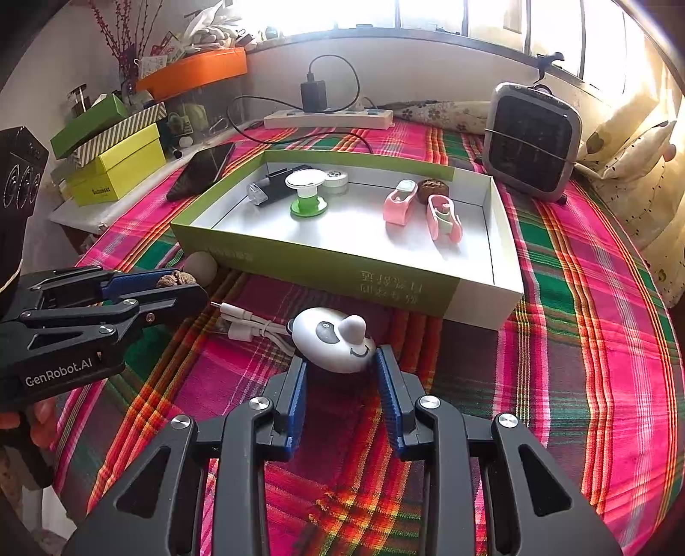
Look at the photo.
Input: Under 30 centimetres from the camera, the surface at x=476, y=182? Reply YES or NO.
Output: YES
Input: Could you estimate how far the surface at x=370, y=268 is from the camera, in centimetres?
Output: 13.5
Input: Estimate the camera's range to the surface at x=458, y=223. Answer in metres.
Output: 0.181
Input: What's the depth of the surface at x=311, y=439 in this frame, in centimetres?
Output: 10.9
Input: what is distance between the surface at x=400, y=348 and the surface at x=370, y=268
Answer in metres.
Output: 0.047
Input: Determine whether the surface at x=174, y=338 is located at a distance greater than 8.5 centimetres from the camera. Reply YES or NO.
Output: YES
